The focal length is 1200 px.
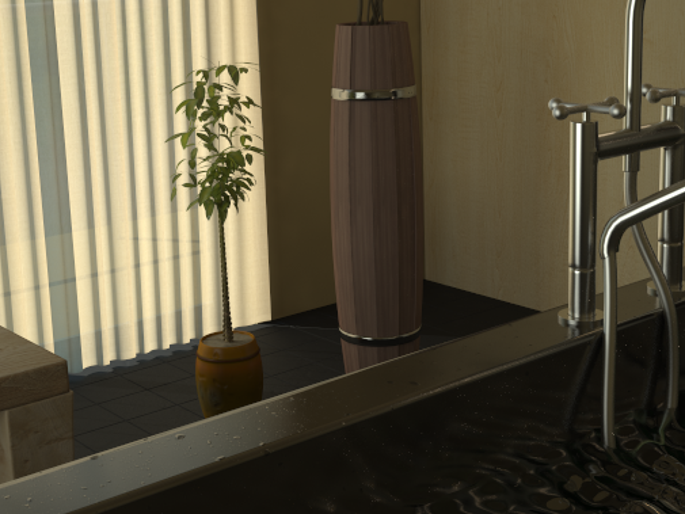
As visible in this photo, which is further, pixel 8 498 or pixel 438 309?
pixel 438 309

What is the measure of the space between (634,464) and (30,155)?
2287mm

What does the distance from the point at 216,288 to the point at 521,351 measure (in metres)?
2.47

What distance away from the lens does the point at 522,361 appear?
1249mm

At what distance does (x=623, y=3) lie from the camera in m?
3.41

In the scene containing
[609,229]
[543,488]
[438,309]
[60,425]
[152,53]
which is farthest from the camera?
[438,309]

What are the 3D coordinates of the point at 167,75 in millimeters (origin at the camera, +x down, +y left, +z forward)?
(-521, 501, 3420)

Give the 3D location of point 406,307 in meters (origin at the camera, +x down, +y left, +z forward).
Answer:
(0.13, -0.17, 3.13)

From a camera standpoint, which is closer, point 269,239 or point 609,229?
point 609,229

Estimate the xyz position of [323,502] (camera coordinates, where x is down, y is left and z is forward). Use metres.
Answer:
(0.22, 0.02, 1.10)

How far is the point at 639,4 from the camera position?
1.32 metres

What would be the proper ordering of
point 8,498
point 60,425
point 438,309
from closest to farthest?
point 8,498 → point 60,425 → point 438,309

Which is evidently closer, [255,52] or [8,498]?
[8,498]

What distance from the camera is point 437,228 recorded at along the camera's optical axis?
4.18 meters

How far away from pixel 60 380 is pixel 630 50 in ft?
4.63

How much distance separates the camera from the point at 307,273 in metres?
3.94

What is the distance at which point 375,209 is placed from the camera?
3.03 m

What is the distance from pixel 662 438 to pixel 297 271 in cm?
262

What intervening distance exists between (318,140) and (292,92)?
189mm

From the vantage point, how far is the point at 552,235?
12.4 ft

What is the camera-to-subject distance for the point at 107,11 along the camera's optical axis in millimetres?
3253

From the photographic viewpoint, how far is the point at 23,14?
3.10 m

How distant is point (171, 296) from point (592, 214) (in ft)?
7.84
